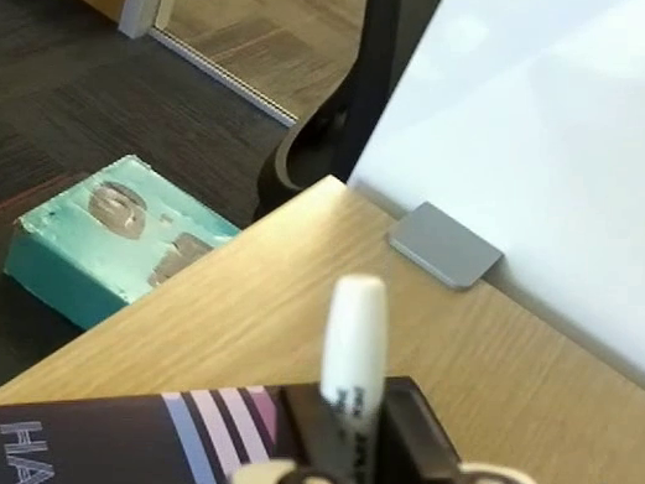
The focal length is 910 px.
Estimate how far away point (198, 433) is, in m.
0.373
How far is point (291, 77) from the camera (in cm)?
233.8
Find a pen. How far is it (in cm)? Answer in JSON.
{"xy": [354, 331], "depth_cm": 16.3}
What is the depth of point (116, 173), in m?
0.800
